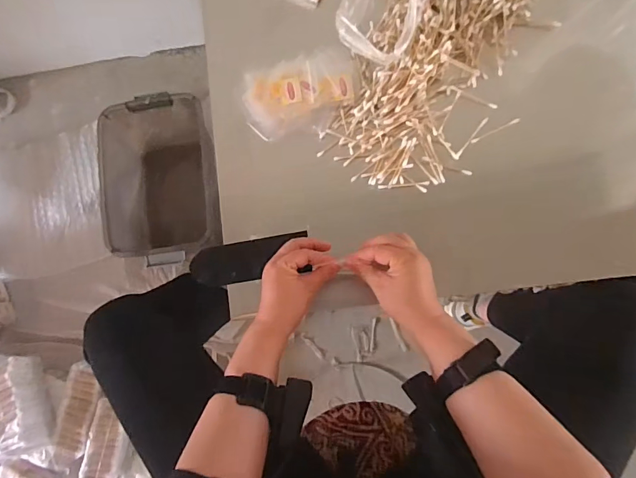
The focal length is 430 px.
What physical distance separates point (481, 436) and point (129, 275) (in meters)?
0.910

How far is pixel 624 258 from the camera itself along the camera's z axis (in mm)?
693

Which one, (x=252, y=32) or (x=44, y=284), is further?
(x=44, y=284)

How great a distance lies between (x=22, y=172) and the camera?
108.8cm

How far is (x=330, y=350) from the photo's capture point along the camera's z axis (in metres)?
1.025

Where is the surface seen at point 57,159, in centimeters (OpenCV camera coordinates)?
(-71.2, -21.7, 110.5)

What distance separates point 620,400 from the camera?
0.532m

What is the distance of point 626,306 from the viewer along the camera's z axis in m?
0.538

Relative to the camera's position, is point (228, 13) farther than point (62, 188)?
No

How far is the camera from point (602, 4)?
0.631 meters

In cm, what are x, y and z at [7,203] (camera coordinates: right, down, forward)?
(-84.2, -9.8, 107.7)

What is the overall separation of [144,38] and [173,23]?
91mm

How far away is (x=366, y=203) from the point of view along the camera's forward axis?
62.9cm

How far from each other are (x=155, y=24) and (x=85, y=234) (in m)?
0.597

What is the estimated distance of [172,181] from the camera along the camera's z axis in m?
1.174

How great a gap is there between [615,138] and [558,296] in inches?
9.83

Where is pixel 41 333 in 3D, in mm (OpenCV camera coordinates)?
(-726, 246, 1035)

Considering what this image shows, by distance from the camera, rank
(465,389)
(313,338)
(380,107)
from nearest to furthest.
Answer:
(465,389) < (380,107) < (313,338)

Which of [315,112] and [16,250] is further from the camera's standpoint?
[16,250]

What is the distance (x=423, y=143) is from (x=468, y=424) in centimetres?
37.6

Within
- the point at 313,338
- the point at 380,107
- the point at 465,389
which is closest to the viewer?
the point at 465,389

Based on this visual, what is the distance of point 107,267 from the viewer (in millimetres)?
1052

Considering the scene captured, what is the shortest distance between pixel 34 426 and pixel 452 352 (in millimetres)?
909
